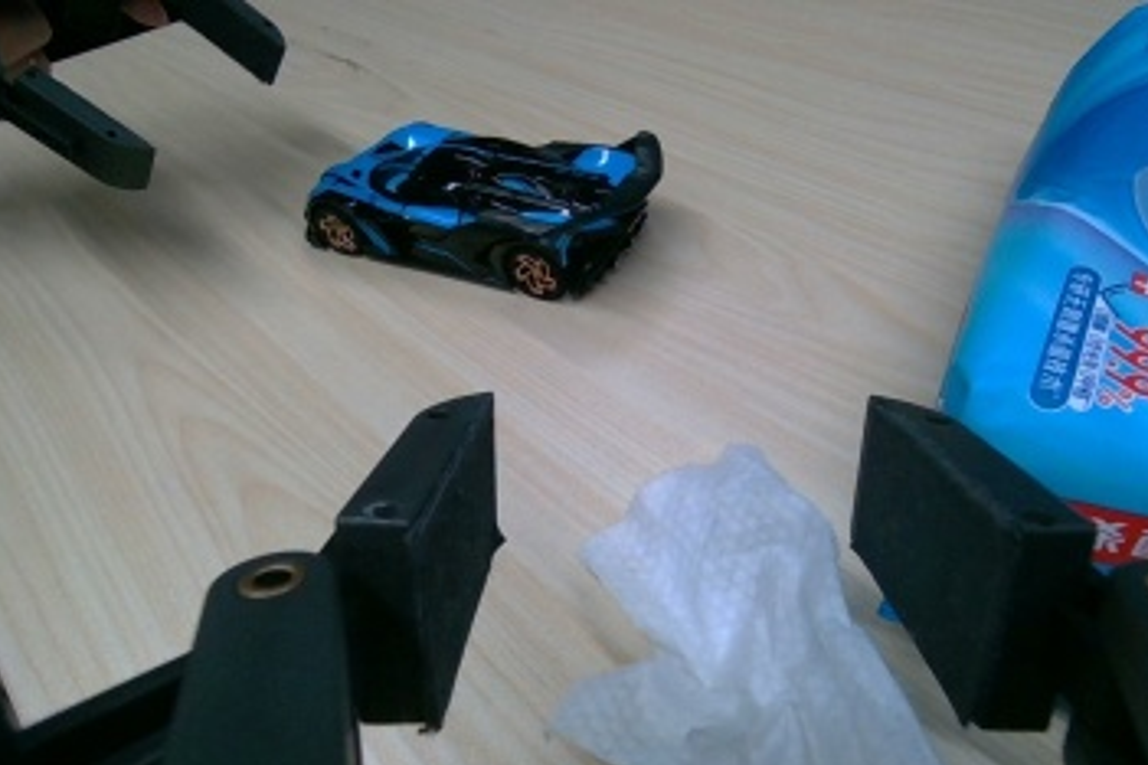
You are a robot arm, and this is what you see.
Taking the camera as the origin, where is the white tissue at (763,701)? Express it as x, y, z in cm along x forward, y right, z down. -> (13.2, 2.9, 5.8)
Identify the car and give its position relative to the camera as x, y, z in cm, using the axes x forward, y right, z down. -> (24.7, -3.6, -6.2)
